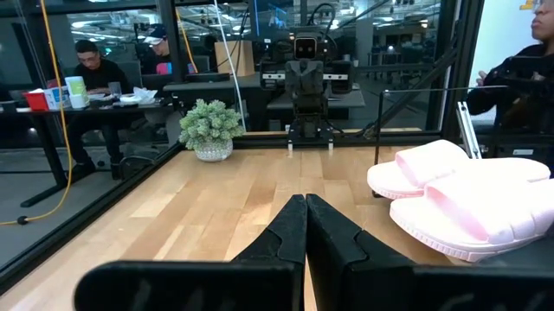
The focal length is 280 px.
> width of the green potted plant at pixel x=210, y=125?
A: 86 mm B: 127 mm
B
> Okay, the pink slide at pixel x=476, y=217 versus the green potted plant at pixel x=210, y=125: which one's closer to the camera?
A: the pink slide B: the green potted plant
A
